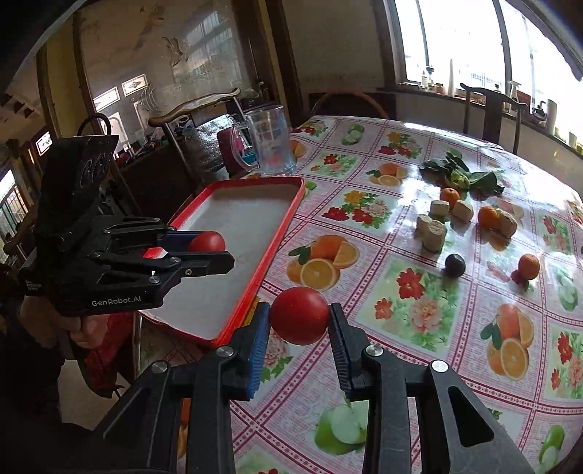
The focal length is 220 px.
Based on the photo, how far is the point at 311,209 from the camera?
1.152ft

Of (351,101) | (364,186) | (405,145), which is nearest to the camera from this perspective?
(364,186)

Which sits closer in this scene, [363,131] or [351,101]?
[363,131]

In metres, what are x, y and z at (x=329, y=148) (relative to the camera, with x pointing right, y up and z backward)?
(0.079, 0.243, -0.493)

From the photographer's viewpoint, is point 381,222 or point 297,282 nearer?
point 297,282

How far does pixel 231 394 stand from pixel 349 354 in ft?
0.151

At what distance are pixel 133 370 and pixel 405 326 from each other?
314mm

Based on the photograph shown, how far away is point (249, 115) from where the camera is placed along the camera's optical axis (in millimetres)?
365

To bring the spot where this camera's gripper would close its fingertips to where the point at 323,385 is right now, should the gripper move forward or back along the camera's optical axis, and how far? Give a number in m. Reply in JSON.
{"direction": "forward", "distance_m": 0.036}

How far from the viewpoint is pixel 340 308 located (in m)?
0.109

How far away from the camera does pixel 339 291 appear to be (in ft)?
0.762

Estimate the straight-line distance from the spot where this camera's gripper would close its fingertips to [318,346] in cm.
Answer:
8.4

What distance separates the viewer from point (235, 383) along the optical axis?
6.6cm

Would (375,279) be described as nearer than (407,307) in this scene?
No

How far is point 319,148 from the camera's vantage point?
50.2cm

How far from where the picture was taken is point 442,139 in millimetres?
399

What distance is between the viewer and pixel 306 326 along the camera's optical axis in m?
0.104

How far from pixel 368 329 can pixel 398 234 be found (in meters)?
0.143

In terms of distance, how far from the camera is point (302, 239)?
0.992ft

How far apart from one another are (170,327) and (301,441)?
166mm

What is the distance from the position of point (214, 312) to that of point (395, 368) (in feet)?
0.711

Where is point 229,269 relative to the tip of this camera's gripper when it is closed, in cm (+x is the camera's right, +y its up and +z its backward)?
(-5.4, 2.2, -4.2)

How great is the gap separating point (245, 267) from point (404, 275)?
0.634 feet

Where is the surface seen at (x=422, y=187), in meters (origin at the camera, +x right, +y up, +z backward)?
(0.226, 0.114, -0.346)

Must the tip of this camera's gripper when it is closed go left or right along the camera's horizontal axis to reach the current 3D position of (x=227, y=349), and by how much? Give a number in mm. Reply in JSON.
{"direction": "left", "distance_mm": 28}

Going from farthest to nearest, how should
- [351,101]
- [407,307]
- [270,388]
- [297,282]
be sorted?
[351,101] → [297,282] → [407,307] → [270,388]

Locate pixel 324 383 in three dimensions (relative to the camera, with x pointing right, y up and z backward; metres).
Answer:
(0.024, -0.113, -0.167)
